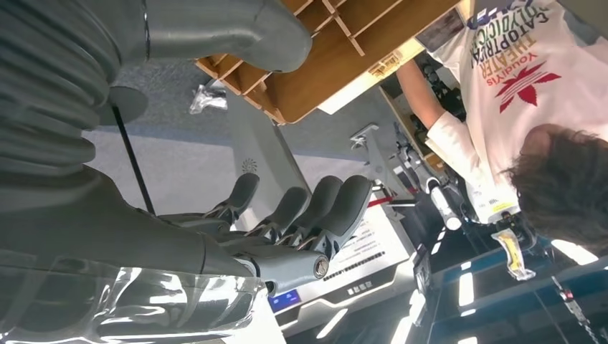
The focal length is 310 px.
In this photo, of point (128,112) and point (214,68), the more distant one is point (128,112).
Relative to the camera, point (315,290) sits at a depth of five hundred ninety-nine centimetres.
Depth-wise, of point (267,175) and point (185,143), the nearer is point (267,175).
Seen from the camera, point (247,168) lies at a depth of one hundred forty-nine centimetres.
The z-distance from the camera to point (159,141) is one hundred eighty centimetres.
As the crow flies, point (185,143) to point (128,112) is forty-nine centimetres.
